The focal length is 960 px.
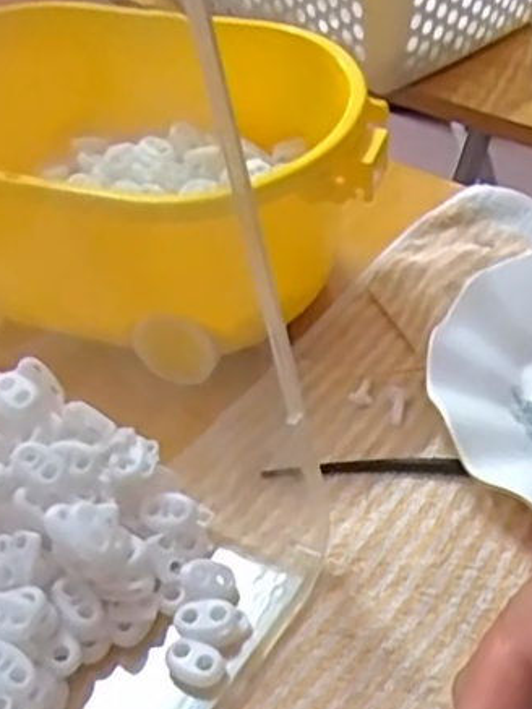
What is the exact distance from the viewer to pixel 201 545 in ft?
1.18

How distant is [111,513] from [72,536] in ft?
0.06

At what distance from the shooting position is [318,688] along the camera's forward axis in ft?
1.09

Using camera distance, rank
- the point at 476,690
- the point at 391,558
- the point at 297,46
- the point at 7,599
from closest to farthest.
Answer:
the point at 476,690 → the point at 7,599 → the point at 391,558 → the point at 297,46

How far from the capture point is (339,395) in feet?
1.42

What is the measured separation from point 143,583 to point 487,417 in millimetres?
161

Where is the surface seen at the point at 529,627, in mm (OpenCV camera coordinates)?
(72, 75, 261)

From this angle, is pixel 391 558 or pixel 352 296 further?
pixel 352 296

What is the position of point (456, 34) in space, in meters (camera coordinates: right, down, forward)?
(0.126, -0.211, 0.648)

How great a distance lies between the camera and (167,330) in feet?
1.39

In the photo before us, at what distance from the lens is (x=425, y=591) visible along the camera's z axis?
0.36 meters

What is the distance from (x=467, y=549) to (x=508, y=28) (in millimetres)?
453

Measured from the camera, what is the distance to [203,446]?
0.40 meters

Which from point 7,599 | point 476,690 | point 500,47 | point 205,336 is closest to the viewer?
point 476,690

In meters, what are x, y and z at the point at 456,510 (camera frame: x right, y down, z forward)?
(0.077, 0.063, 0.386)

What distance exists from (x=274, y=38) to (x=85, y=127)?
0.12 metres

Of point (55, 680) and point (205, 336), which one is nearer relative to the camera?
point (55, 680)

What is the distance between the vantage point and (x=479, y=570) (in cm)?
36.4

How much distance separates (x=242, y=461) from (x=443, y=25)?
1.212 feet

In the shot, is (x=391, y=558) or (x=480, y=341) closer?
(x=391, y=558)

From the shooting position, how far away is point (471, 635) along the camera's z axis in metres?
0.34

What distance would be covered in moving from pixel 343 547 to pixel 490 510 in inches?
2.46

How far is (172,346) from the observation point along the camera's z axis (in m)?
0.43
